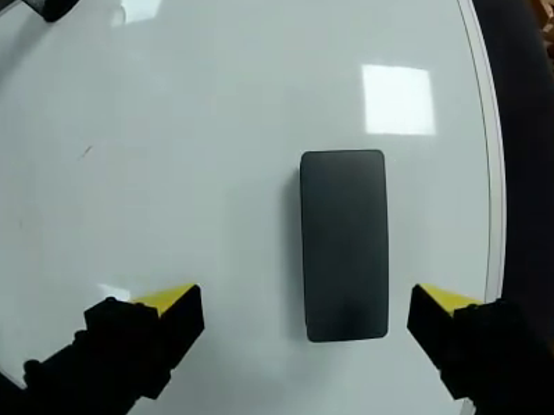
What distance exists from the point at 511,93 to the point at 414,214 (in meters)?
0.147

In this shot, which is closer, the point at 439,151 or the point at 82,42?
the point at 439,151

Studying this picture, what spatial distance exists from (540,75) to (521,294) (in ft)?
0.687

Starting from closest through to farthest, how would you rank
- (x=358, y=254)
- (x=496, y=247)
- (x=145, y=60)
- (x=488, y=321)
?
(x=488, y=321), (x=358, y=254), (x=496, y=247), (x=145, y=60)

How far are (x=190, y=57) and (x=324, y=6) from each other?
0.116 m

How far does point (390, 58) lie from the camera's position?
188 mm

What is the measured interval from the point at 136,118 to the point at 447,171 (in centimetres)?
24.1

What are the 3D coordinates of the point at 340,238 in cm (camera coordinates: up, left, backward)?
(-1.7, -3.4, -15.3)

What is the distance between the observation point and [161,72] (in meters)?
0.206

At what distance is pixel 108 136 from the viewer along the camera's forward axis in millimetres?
210

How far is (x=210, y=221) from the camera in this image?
20.1cm

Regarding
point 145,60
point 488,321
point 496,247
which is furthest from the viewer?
point 145,60

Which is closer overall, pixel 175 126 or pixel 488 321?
pixel 488 321

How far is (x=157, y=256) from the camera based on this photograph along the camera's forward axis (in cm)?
20.5

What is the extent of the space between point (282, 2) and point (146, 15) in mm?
128

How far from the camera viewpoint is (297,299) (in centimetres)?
19.5

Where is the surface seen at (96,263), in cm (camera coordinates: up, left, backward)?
(-4.9, 15.3, -21.1)

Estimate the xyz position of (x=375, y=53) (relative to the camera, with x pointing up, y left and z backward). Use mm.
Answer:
(116, -73, -189)

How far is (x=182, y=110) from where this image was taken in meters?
0.203

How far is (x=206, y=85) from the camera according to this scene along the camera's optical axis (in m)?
0.202

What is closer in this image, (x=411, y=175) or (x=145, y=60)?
(x=411, y=175)

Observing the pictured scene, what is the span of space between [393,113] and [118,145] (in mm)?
214

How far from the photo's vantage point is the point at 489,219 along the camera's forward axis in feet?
0.592
